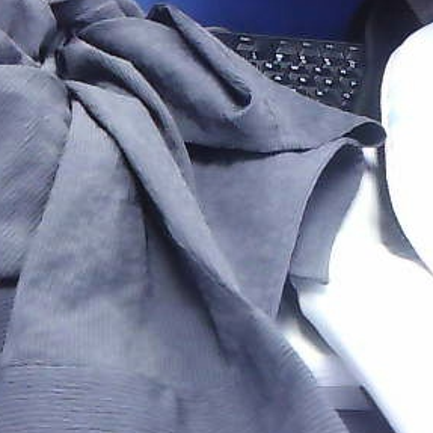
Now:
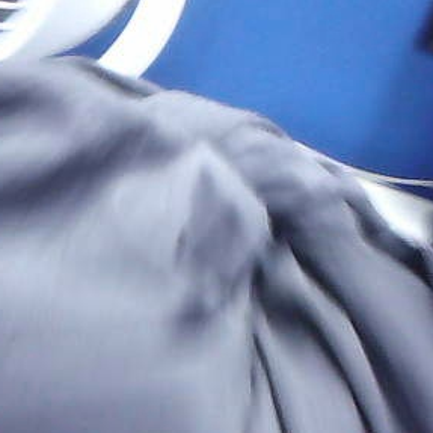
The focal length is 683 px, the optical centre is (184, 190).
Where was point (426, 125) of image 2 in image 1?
out of view
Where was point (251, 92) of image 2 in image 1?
out of view
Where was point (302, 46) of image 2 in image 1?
out of view
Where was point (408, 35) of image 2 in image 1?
out of view
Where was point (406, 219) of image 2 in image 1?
hidden
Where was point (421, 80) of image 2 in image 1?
out of view
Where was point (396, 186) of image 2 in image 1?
hidden
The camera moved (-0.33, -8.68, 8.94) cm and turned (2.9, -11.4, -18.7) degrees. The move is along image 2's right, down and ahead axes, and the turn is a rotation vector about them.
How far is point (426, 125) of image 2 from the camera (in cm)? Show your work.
Match in image 1: out of view, so can't triangulate
Depth ≈ 53.9 cm
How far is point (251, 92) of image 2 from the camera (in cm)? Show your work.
Match in image 1: out of view, so can't triangulate
Depth ≈ 57.2 cm
